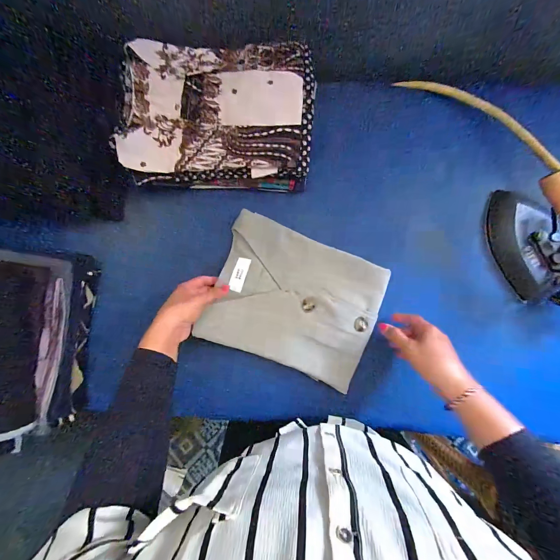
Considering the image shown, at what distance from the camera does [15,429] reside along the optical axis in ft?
1.344

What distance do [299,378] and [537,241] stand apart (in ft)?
1.528

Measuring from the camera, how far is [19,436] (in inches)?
16.41

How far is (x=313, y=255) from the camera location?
477 millimetres

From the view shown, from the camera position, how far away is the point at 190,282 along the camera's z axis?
45.0 cm

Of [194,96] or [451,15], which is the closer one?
[194,96]

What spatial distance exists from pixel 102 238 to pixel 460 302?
2.289 ft

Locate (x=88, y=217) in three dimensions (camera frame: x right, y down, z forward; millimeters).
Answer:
(-318, -103, 439)

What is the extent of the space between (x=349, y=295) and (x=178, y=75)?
0.485 meters

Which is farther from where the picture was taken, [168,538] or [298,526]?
[168,538]

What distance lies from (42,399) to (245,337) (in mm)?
339

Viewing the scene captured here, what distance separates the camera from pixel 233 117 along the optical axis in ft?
1.441

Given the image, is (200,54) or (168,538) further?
(200,54)

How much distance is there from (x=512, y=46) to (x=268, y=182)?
633 mm

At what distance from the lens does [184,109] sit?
45.5cm

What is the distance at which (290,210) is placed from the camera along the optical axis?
1.789 ft

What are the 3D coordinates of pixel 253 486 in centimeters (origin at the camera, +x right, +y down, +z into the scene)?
(-2.3, 17.9, 23.0)

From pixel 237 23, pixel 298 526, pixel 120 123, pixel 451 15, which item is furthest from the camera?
pixel 451 15

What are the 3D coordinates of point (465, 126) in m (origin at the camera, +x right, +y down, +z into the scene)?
(0.341, -0.282, 0.488)

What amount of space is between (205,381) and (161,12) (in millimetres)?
633

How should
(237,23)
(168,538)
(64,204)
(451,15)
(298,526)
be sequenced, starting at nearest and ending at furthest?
(298,526), (168,538), (64,204), (237,23), (451,15)

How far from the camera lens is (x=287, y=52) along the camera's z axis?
438 mm

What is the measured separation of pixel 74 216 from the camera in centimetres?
42.2
